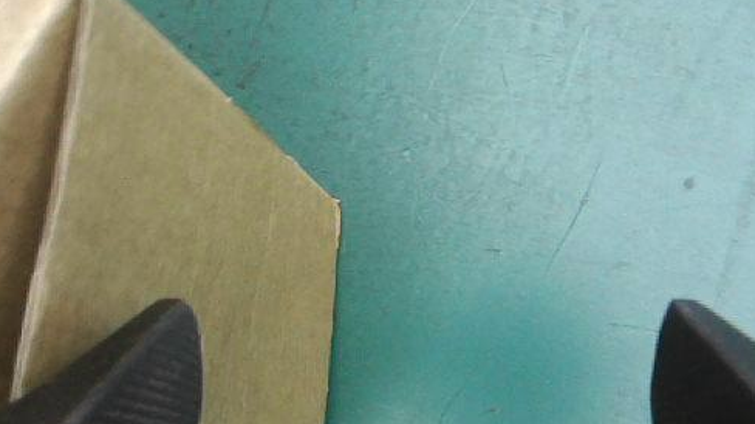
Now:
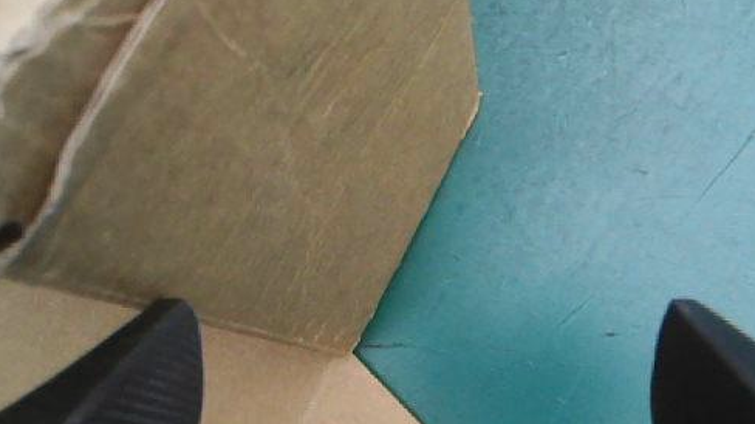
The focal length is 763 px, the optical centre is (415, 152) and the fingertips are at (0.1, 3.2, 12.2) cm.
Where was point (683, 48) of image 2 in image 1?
[511, 126]
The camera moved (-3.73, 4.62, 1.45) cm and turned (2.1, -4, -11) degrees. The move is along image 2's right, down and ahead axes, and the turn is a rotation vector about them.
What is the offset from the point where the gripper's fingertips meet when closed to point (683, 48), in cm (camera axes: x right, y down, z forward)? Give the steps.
Match in image 1: (511, 126)
Lens distortion: small
Corrected for the turn = (511, 126) rotated by (-2.1, 4, 11) degrees = (566, 178)
Disparity in y = 178 - 48 = 130 px
Pixels from centre = 178 - 152 = 26 px
Depth = (focal length · move down - pixels from centre · move ahead) / disparity = (763 · 4.62 - 26 · 1.45) / 130 = (3525.06 - 37.7) / 130 = 3487.36 / 130 = 26.8 cm
Right of the camera = (x - centre x) · depth / focal length = (683 - 415) · 26.8 / 763 = 9.4 cm
Down from the camera = (y - centre y) · depth / focal length = (48 - 152) · 26.8 / 763 = -3.7 cm
From the fingertips = (right, down, depth) - fingertips = (9.4, -3.7, 26.8) - (0.1, 3.2, 12.2) = (9.3, -6.9, 14.6) cm
Between the fingers? no
